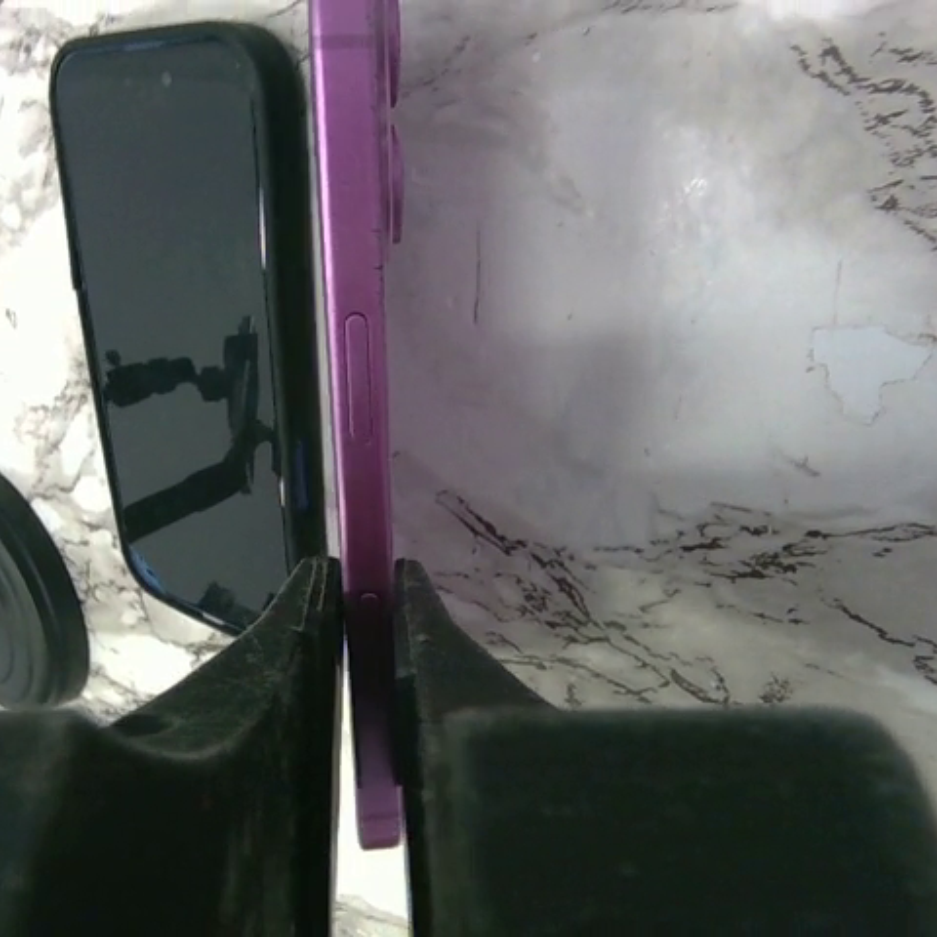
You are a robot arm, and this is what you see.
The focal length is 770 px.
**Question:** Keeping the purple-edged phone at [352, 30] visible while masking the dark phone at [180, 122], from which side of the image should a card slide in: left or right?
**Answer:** Left

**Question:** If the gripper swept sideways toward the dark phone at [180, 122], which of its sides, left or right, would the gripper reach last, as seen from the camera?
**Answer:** Left

